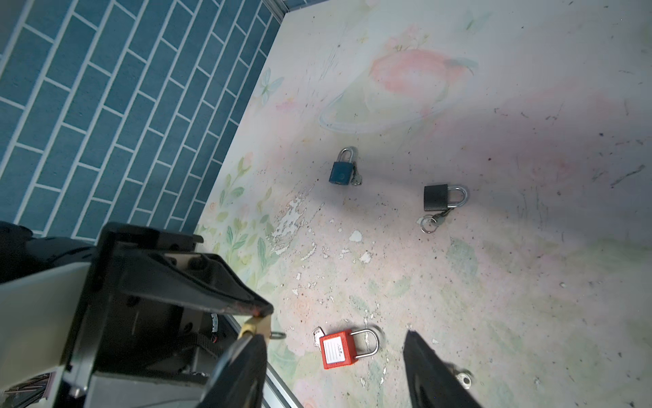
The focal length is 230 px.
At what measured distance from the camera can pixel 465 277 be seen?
0.882 feet

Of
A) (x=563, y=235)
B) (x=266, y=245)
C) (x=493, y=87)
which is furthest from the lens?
(x=266, y=245)

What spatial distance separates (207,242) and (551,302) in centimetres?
65.4

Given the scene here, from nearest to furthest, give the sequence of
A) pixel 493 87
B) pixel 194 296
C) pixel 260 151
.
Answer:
1. pixel 194 296
2. pixel 493 87
3. pixel 260 151

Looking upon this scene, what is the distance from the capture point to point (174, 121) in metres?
0.594

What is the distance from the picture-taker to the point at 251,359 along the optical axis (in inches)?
3.06

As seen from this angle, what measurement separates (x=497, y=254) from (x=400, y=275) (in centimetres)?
11.2

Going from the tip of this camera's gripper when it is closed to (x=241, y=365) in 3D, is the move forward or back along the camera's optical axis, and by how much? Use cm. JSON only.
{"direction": "back", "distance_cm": 1.9}

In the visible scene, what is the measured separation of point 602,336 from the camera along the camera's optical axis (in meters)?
0.202

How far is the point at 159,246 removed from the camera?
15.2 cm

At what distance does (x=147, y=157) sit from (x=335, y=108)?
0.488 m

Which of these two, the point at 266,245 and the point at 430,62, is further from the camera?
the point at 266,245

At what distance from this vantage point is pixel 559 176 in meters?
0.244

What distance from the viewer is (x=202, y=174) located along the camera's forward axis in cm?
68.2

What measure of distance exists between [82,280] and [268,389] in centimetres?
35.2

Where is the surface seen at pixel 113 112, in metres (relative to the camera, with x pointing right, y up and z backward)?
(-0.483, 0.210, -0.507)

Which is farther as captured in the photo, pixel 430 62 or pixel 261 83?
pixel 261 83

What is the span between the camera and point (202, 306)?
0.411ft

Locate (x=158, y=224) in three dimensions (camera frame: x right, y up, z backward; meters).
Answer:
(-0.482, -0.029, -0.637)

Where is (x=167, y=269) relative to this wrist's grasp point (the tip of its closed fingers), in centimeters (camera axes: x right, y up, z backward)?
(-9.0, 2.2, -3.2)

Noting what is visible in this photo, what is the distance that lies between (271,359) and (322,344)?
13.0cm

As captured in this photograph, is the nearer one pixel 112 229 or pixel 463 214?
pixel 112 229

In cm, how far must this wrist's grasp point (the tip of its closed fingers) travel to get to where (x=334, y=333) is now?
27.3

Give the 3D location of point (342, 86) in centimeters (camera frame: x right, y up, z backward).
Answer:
(2.2, 23.8, -45.8)

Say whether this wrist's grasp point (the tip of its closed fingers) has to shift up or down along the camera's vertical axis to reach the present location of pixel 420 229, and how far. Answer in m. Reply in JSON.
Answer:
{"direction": "up", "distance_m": 0.031}

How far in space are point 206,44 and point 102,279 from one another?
0.672m

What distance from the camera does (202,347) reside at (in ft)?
0.524
